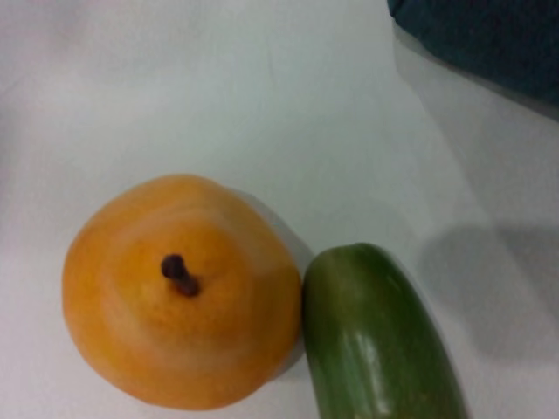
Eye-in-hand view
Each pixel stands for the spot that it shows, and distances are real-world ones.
(1) Say how far the spot at pixel x=97, y=78 is from the spot at pixel x=28, y=162. A rough figure will do.
Solution: 5 centimeters
(2) What's the camera depth reading for the spot at pixel x=323, y=326? A rough figure will do.
Solution: 17 centimeters
(3) Compared to the spot at pixel x=407, y=366, how much farther from the lens is the spot at pixel x=544, y=351? A rough figure will do.
Solution: 4 centimeters
(4) What distance is the spot at pixel x=97, y=78 from the camera at? A rough figure will do.
Solution: 23 centimeters
(5) How far into the scene is the spot at pixel x=90, y=133, counting from the camera? A rough figure will do.
Solution: 22 centimeters
(6) The spot at pixel x=28, y=162 is how far from the camera? A rough figure will do.
Solution: 22 centimeters
